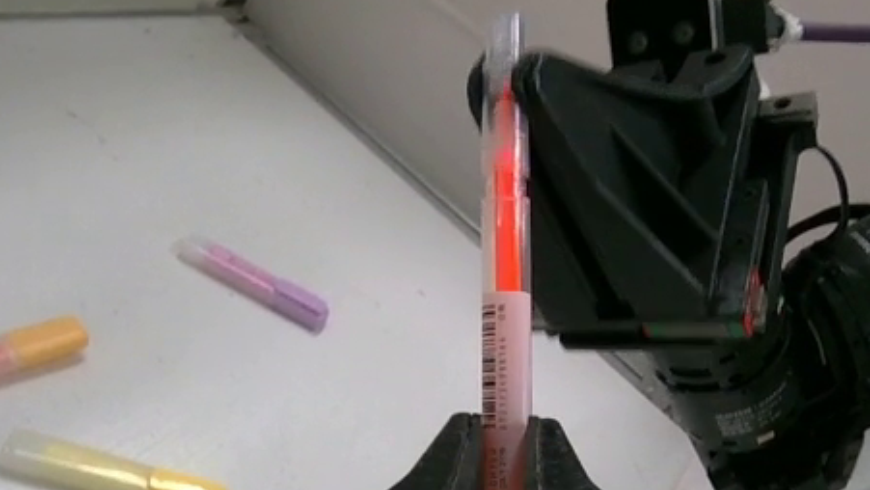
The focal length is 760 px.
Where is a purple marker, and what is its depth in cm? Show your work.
Pixel: (218, 261)
Opposite edges: (182, 241), (326, 320)
Size in the image = sqrt((326 - 182)**2 + (320 - 241)**2) = 164 px
Physical size ~ 12.2 cm
Depth = focal length * physical size / size in the image = 760 * 12.2 / 164 = 56.5 cm
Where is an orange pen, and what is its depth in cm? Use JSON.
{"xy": [506, 251], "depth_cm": 13.7}
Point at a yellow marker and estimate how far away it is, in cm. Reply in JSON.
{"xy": [29, 454], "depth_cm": 40.2}
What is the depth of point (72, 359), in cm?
45.8
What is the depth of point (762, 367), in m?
0.269
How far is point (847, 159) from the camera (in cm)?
69.1
